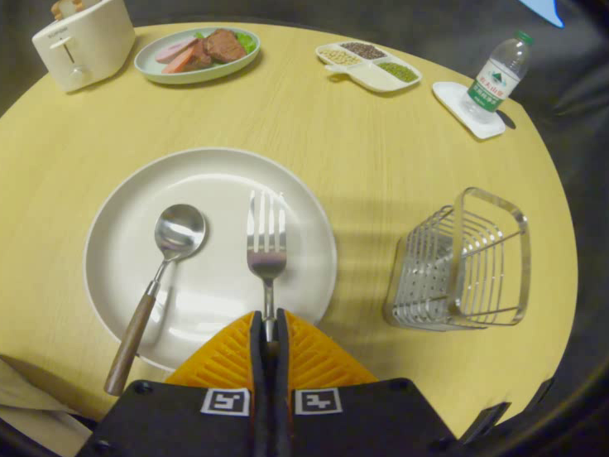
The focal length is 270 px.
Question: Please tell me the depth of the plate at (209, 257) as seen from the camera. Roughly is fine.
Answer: 23 centimeters.

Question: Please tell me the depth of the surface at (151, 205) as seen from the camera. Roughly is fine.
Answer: 23 centimeters.

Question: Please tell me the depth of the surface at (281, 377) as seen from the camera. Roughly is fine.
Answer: 8 centimeters.

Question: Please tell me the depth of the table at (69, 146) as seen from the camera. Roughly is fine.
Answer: 26 centimeters.

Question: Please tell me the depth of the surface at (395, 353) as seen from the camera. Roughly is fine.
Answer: 22 centimeters.

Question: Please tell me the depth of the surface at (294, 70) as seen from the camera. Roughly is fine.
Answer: 35 centimeters.

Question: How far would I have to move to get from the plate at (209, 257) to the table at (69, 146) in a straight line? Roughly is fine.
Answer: 30 centimeters.

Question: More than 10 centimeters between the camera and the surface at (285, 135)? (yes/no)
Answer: Yes.

